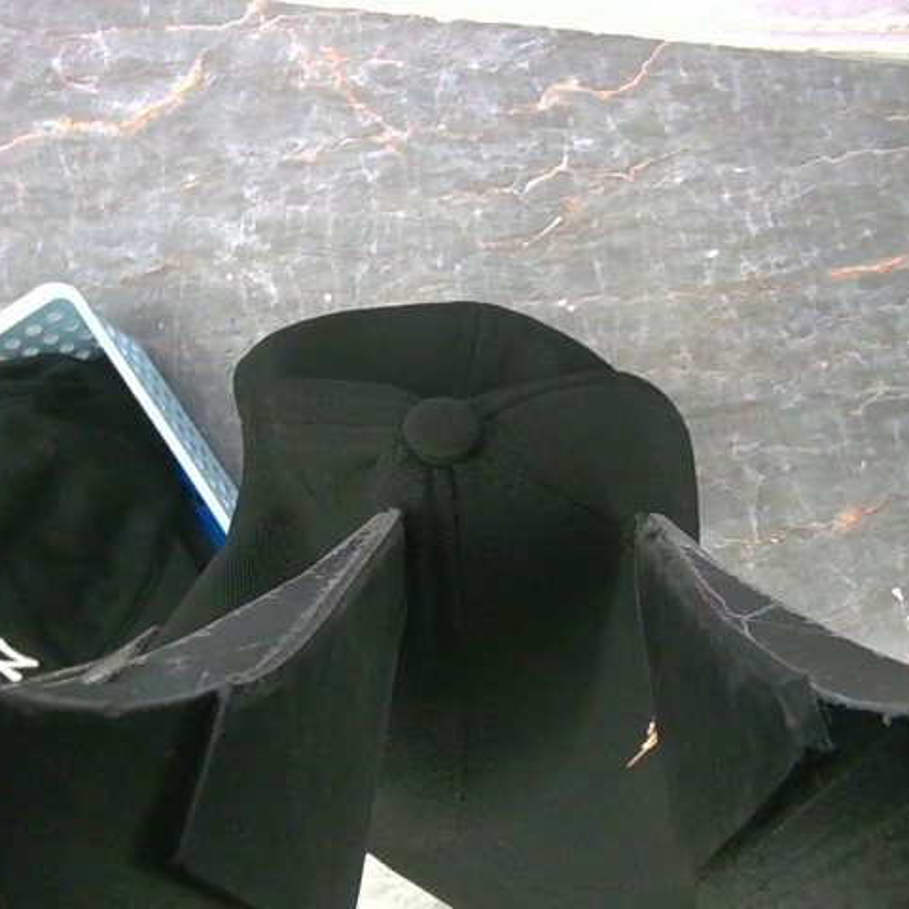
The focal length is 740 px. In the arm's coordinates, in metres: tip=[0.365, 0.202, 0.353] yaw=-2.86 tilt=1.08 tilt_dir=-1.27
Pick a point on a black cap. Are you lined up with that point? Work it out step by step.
Black cap: at (63, 548)
Where the gripper would land if it went straight down: (522, 548)
Gap right in the picture ≈ -0.243 m
Gap up in the picture ≈ 0.015 m
Picture right, in the arm's axes = (cos(yaw), sin(yaw)) = (cos(-2.86), sin(-2.86)) = (-0.961, -0.278)
Picture up, in the arm's axes = (-sin(yaw), cos(yaw)) = (0.278, -0.961)
Move = gap right * picture right + gap up * picture up = -0.243 * (-0.961, -0.278) + 0.015 * (0.278, -0.961) = (0.238, 0.053) m
Goal = tip + move = (0.365, 0.202) + (0.238, 0.053) = (0.603, 0.255) m
Length of the move = sqrt(0.238^2 + 0.053^2) = 0.244 m
Lined up (within 0.02 m)? 0.244 >= 0.02, so no
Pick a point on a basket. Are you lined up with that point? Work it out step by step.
Basket: at (50, 320)
Where the gripper would land if it went straight down: (522, 548)
Gap right in the picture ≈ -0.295 m
Gap up in the picture ≈ 0.156 m
Picture right, in the arm's axes = (cos(yaw), sin(yaw)) = (cos(-2.86), sin(-2.86)) = (-0.961, -0.278)
Picture up, in the arm's axes = (-sin(yaw), cos(yaw)) = (0.278, -0.961)
Move = gap right * picture right + gap up * picture up = -0.295 * (-0.961, -0.278) + 0.156 * (0.278, -0.961) = (0.327, -0.068) m
Goal = tip + move = (0.365, 0.202) + (0.327, -0.068) = (0.692, 0.134) m
Length of the move = sqrt(0.327^2 + (-0.068)^2) = 0.334 m
Lined up (within 0.02 m)? 0.334 >= 0.02, so no
